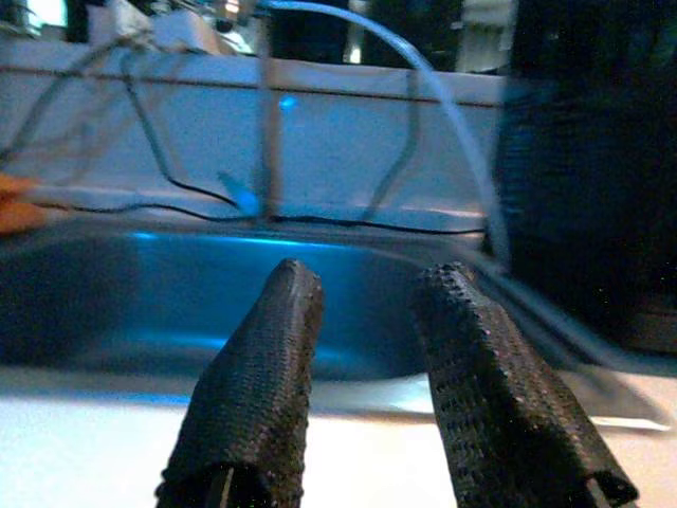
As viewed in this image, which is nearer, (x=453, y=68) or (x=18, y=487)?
(x=18, y=487)

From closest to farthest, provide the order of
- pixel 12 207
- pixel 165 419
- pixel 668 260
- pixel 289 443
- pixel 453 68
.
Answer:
pixel 289 443 → pixel 165 419 → pixel 668 260 → pixel 12 207 → pixel 453 68

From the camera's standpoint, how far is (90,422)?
0.175 metres

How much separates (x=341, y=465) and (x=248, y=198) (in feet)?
1.616

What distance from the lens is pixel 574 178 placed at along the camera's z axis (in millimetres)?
355

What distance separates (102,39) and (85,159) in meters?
0.178

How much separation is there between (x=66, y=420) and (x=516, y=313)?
33.3 cm

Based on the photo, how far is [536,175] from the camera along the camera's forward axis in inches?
16.30

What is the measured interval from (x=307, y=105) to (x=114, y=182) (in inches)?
12.27

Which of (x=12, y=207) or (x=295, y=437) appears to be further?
(x=12, y=207)

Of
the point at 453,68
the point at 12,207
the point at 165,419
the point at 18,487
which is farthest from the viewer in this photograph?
the point at 453,68

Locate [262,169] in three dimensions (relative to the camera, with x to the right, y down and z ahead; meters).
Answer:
(-0.104, -0.107, 0.597)

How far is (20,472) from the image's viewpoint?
15.0cm

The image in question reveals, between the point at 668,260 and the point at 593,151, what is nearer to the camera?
the point at 668,260

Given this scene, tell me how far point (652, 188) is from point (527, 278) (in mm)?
167

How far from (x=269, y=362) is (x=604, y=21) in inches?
15.46

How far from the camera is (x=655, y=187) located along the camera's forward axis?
0.893 ft

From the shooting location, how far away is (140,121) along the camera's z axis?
603mm

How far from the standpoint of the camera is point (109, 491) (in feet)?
0.471

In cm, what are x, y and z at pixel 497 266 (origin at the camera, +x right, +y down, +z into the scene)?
(18.5, 2.3, 48.8)

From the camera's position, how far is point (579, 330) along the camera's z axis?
13.05 inches

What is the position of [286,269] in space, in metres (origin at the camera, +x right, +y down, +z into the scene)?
(-0.011, 0.005, 0.093)

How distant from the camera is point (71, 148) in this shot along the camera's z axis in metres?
0.617
